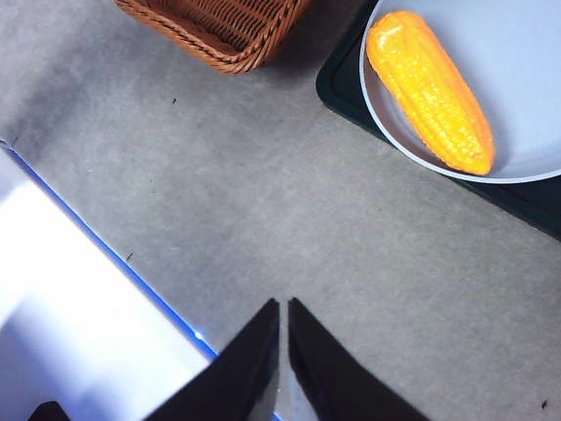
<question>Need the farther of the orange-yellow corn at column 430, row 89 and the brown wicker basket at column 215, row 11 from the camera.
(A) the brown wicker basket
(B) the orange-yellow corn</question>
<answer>A</answer>
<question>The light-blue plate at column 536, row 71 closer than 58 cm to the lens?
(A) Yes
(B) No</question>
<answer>A</answer>
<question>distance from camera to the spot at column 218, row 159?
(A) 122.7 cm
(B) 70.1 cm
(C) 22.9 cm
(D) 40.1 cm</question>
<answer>D</answer>
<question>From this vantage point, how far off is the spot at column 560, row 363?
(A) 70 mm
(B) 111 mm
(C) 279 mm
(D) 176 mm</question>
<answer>C</answer>
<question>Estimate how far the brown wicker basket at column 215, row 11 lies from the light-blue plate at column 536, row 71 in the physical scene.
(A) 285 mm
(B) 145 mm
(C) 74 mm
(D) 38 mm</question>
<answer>A</answer>
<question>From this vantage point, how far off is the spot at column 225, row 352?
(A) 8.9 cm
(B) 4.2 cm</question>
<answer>A</answer>
